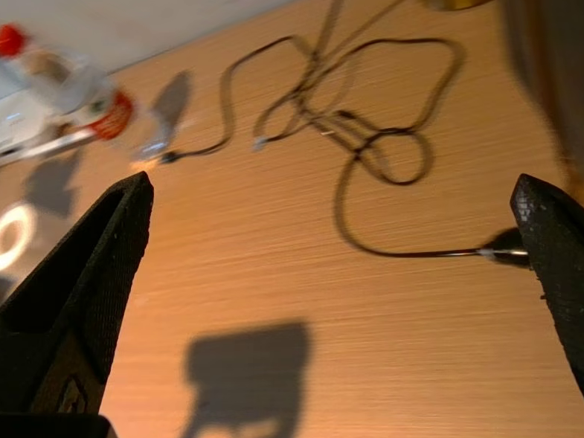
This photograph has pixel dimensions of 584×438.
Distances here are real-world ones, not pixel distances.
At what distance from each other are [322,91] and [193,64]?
23.8 cm

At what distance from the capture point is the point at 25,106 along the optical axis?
0.811 metres

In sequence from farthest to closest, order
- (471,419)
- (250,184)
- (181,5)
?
1. (181,5)
2. (250,184)
3. (471,419)

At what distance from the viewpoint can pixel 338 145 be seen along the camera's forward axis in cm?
48.9

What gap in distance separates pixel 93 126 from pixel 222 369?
12.49 inches

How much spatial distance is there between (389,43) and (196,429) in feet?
1.411

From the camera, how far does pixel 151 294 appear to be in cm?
52.8

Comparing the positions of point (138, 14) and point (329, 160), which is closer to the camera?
point (329, 160)

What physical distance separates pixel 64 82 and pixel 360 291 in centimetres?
37.9

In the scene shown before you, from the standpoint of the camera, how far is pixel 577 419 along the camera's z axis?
304 millimetres

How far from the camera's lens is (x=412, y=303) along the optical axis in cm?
38.7

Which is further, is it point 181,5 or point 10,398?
point 181,5

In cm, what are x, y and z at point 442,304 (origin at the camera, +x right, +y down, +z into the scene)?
(11.7, 6.7, 37.5)

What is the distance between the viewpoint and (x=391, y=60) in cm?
50.3

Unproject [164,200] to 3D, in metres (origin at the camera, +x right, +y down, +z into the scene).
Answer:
(-0.153, -0.023, 0.581)

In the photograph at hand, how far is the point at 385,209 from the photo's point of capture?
17.07 inches

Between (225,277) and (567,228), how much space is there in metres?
0.416

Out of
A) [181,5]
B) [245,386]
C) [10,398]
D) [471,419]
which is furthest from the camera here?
[181,5]

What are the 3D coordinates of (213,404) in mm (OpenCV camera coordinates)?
(-70, 165, 433)

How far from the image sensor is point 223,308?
1.552 feet

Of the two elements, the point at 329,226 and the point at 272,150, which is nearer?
the point at 329,226

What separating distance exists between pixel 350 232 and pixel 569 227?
34.7 cm

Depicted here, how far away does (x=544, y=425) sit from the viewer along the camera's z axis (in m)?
0.311
